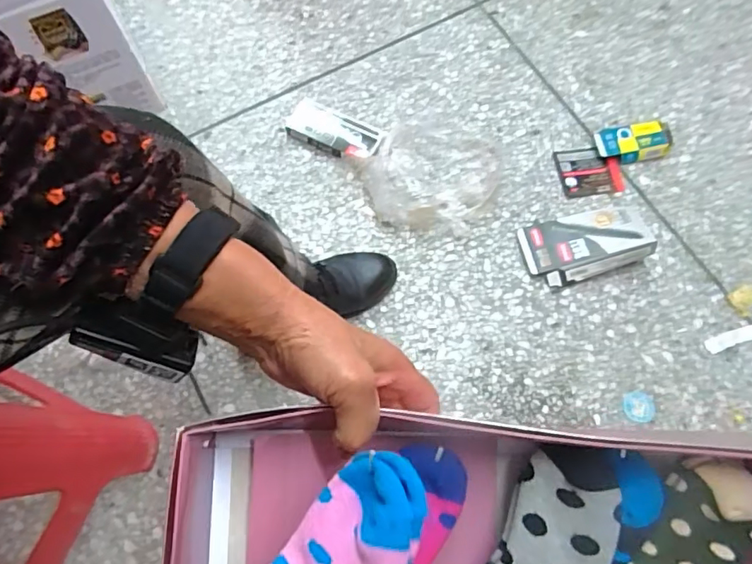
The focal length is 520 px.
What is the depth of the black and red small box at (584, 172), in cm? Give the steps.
Endpoints: (558, 175), (620, 168)
Real size: about 10.9 cm
Apparent size = sqrt((620 - 558)^2 + (175 - 168)^2) = 62 px
Depth = focal length * real size / apparent size = 520 * 10.9 / 62 = 91.4 cm
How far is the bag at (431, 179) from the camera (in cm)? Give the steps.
Endpoints: (359, 176), (501, 176)
Real size: about 24.1 cm
Apparent size = 501 - 359 = 142 px
Depth = focal length * real size / apparent size = 520 * 24.1 / 142 = 88.3 cm
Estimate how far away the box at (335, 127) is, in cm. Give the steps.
Endpoints: (290, 114), (377, 151)
Real size: about 16.6 cm
Apparent size = sqrt((377 - 290)^2 + (151 - 114)^2) = 95 px
Depth = focal length * real size / apparent size = 520 * 16.6 / 95 = 90.9 cm
